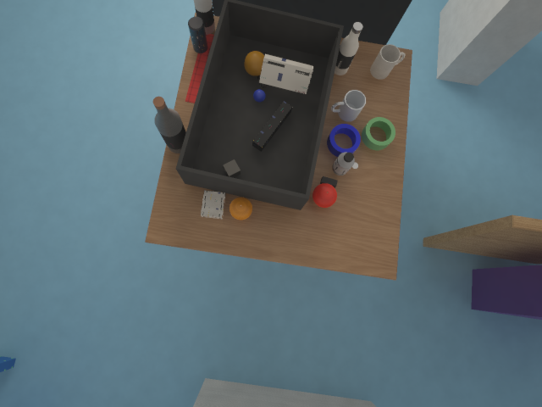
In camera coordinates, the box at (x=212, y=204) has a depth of 4 feet.
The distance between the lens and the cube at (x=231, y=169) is 4 feet.
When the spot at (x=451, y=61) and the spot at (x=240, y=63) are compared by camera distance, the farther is the spot at (x=451, y=61).
